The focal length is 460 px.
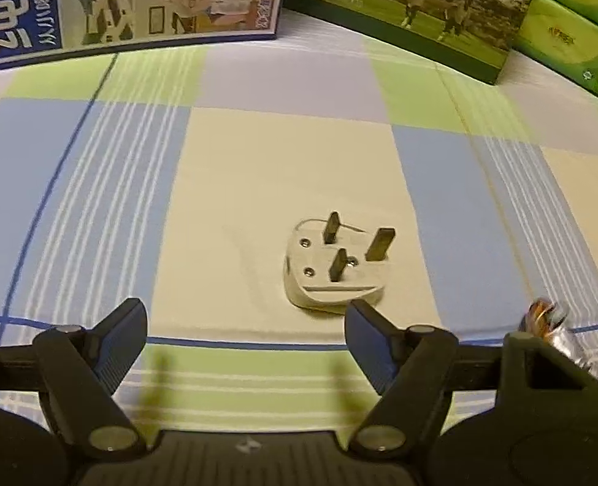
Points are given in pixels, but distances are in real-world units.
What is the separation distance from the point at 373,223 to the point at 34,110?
23.9cm

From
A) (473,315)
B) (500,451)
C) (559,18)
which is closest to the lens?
(500,451)

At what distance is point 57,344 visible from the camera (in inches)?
3.50

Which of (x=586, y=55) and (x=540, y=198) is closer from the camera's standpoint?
(x=540, y=198)

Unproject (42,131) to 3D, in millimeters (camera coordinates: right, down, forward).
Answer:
(-168, -71, 259)

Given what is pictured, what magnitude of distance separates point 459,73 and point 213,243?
31.1 centimetres

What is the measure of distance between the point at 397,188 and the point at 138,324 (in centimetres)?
20.1

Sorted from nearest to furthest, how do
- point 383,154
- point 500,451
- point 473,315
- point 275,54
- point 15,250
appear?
point 500,451, point 15,250, point 473,315, point 383,154, point 275,54

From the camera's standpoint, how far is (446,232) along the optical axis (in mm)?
273

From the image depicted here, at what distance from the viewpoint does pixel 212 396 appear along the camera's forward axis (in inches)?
7.38

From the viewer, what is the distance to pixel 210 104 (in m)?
0.31

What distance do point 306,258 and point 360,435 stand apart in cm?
15.2

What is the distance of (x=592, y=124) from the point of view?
1.344ft

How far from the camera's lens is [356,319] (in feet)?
0.45

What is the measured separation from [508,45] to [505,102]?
0.05 meters

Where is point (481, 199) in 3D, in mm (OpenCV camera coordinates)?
(127, -28, 298)

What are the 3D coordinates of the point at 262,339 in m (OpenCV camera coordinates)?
(-0.016, 0.045, 0.209)

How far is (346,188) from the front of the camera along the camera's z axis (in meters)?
0.28

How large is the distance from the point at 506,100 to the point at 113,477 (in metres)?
0.44

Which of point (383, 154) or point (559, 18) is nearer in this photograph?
point (383, 154)

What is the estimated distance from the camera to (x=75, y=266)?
210mm

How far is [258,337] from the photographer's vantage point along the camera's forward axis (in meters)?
0.21

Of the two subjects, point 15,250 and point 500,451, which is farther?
point 15,250
